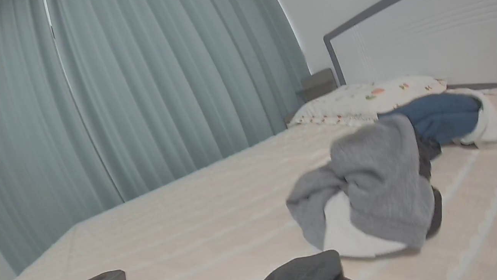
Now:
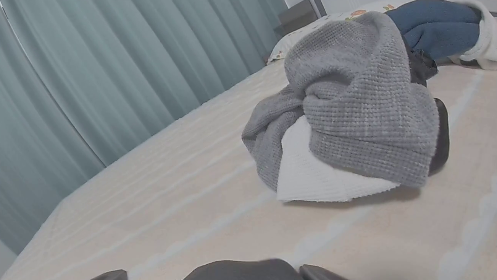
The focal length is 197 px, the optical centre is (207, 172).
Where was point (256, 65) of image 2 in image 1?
[278, 125]
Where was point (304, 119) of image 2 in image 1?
[342, 196]
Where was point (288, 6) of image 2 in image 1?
[311, 72]
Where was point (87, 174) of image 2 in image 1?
[103, 204]
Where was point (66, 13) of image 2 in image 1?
[111, 49]
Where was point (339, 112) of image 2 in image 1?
[374, 200]
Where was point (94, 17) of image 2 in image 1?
[137, 59]
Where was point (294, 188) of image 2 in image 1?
[337, 247]
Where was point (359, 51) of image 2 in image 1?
[388, 155]
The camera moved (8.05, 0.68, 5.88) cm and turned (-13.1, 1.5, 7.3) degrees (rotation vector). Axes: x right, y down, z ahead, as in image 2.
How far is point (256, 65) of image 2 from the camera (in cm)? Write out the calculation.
Same point in image 1: (278, 125)
Lens distortion: too large to triangulate
Estimated depth: about 126.1 cm
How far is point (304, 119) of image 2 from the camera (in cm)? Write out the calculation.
Same point in image 1: (342, 196)
Lens distortion: too large to triangulate
Estimated depth: about 17.4 cm
